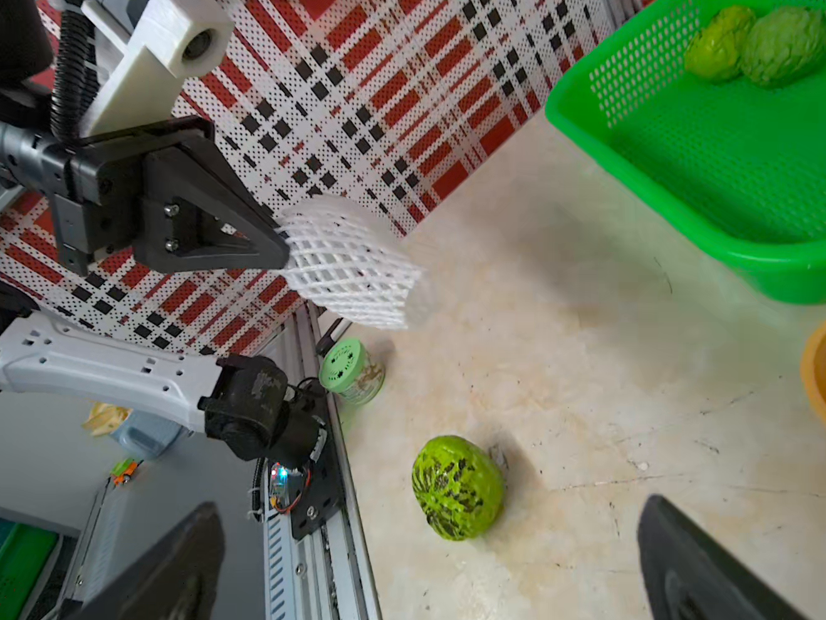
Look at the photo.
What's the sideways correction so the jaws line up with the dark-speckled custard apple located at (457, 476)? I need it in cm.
2.6 right
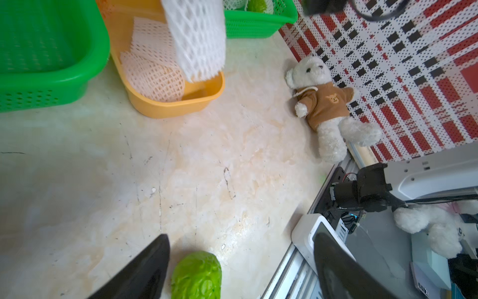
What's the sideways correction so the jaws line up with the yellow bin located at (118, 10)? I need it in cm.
23.0 left
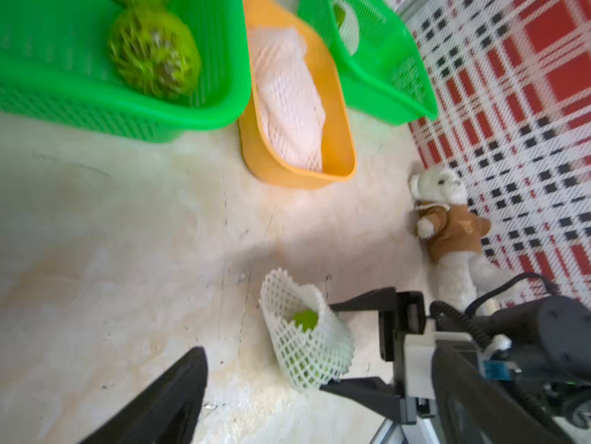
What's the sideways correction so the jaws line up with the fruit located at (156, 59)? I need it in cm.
14.0 left
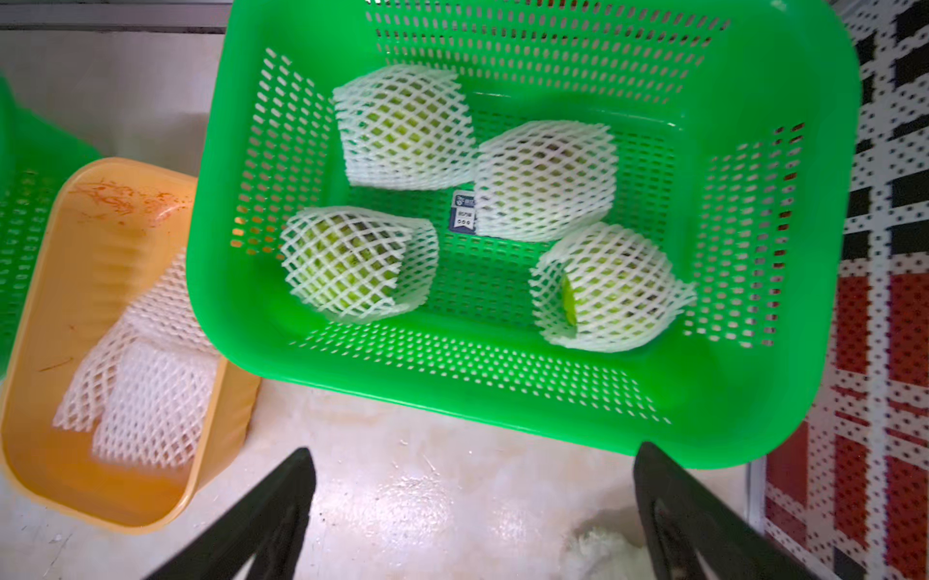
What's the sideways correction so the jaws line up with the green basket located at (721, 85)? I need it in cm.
17.8 right
